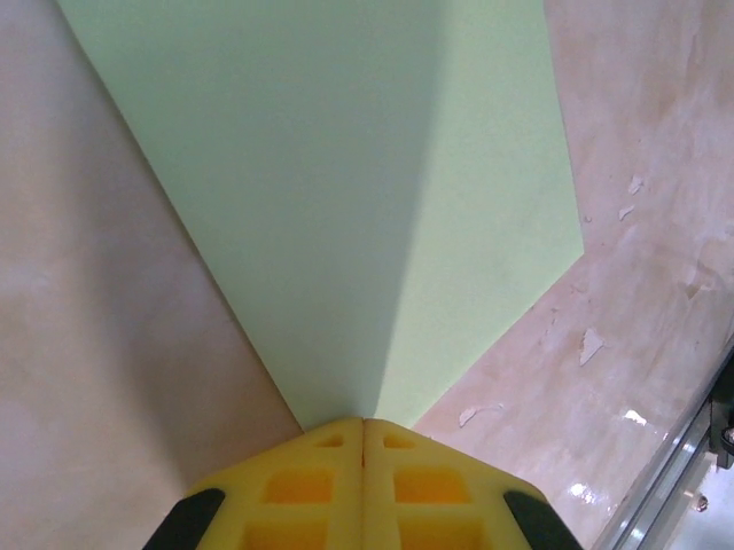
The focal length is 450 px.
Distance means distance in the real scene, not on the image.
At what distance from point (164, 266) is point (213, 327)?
12 millimetres

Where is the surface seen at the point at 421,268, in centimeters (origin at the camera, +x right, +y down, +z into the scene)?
(1.3, -0.2, 9.7)

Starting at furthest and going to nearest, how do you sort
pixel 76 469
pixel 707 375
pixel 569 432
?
pixel 707 375 → pixel 569 432 → pixel 76 469

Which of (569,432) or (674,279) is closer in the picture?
(569,432)

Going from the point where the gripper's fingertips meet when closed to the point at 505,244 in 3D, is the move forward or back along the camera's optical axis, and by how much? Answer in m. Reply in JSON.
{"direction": "forward", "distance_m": 0.020}

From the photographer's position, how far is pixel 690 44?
159 millimetres

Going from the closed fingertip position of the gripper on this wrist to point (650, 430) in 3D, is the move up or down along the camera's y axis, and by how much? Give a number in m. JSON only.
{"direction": "down", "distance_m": 0.037}

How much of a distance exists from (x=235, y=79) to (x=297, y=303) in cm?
3.7

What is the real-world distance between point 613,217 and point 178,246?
0.14m

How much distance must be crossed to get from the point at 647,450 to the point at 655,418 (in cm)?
1.6

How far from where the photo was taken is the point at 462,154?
0.10 m

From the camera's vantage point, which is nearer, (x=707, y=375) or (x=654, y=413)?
(x=654, y=413)

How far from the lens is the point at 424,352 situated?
0.10 m

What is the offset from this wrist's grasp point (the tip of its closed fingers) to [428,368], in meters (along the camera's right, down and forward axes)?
(0.015, -0.014, 0.011)

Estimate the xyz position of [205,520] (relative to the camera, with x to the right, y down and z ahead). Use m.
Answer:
(-0.020, 0.031, 0.058)

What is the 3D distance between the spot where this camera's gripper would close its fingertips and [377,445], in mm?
16

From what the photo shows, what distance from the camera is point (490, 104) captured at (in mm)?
101

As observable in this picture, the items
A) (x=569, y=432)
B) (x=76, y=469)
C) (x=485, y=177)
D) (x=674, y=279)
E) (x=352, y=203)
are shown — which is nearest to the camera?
(x=76, y=469)

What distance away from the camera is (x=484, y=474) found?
0.226ft

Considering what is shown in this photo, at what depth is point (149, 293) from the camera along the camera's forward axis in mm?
65

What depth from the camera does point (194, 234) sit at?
67 millimetres

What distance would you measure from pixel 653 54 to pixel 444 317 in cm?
11.7

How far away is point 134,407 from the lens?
0.07m

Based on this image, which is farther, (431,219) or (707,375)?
(707,375)

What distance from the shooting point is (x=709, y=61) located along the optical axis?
6.75 inches

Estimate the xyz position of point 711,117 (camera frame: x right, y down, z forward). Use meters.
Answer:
(0.145, -0.067, 0.184)
